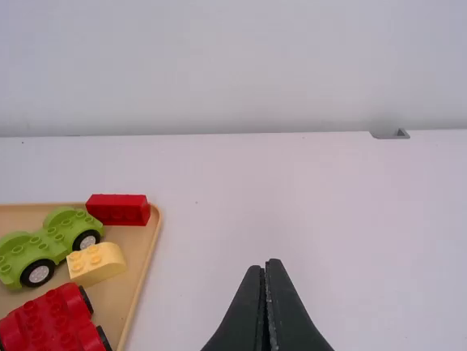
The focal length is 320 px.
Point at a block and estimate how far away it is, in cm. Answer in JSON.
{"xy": [95, 263], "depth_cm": 29.7}
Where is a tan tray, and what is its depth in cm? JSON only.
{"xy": [113, 297], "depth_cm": 28.7}
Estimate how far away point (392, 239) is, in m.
0.355
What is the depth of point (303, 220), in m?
0.379
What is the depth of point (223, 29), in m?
0.495
